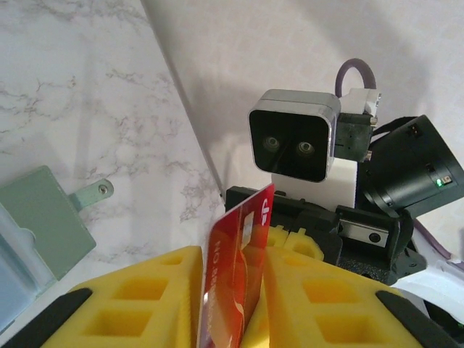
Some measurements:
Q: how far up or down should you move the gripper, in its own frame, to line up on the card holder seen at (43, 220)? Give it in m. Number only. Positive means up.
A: -0.103
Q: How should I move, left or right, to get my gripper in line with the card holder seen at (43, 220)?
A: left
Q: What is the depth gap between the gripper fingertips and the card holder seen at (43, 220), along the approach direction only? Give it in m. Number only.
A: 0.144
